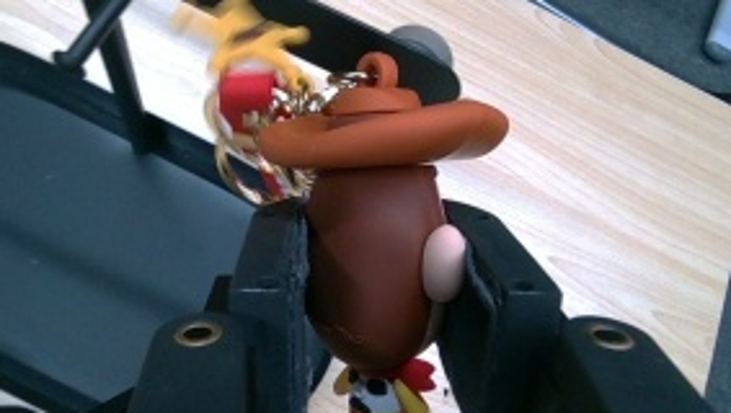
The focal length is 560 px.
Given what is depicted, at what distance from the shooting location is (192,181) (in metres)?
0.32

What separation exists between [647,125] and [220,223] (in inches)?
11.86

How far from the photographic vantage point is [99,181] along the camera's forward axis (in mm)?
306

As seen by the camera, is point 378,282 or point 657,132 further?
point 657,132

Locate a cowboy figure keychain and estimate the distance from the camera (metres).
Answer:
(373,238), 0.090 metres

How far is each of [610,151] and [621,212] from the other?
0.04 meters

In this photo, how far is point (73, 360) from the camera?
10.97 inches

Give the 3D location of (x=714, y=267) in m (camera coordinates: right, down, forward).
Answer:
(0.231, 0.041, 0.389)

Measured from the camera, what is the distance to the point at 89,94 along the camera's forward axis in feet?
1.02

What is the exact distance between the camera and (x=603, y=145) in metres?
0.40

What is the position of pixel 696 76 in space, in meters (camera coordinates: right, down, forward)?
(0.750, -0.295, 1.341)

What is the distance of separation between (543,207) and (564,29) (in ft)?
0.45

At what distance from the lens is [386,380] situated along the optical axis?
0.315 feet

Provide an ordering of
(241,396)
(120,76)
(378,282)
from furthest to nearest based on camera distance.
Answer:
1. (120,76)
2. (378,282)
3. (241,396)

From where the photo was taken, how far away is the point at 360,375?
98 mm

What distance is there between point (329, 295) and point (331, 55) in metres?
0.09

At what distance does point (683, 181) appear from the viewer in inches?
15.83

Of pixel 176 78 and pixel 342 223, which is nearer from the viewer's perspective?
pixel 342 223
